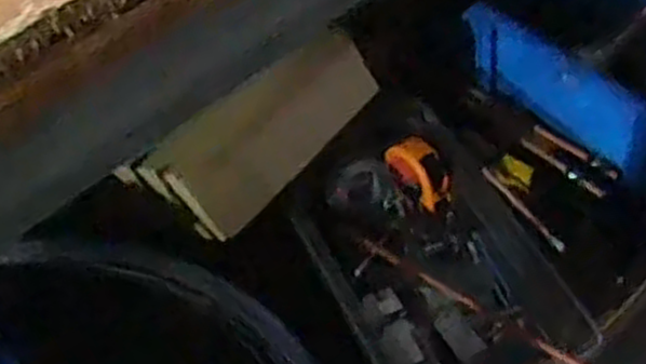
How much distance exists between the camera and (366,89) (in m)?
0.787

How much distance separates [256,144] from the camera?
73.2 cm

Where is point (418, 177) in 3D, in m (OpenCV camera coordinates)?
(0.093, -0.004, 0.820)

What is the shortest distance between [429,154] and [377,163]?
7.1 centimetres

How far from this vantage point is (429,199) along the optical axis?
82.6cm

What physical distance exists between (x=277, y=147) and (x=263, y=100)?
0.135 ft

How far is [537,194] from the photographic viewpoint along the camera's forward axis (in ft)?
2.846

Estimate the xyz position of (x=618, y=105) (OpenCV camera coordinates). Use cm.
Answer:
(29.1, -7.7, 81.5)

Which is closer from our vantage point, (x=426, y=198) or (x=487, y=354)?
(x=487, y=354)

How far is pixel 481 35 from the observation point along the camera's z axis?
2.999ft

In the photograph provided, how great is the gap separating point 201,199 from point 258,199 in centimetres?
4.9

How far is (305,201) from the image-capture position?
786 millimetres

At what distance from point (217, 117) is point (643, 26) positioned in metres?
0.448

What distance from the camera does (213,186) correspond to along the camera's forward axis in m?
0.722

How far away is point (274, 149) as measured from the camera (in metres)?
0.740

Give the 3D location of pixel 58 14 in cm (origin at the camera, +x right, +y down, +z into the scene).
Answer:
(-4.6, -2.9, 16.4)

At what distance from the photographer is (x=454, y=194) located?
82.5 centimetres

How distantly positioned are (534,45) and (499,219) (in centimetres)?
19.7

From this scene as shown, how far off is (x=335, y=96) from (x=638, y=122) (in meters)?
0.307
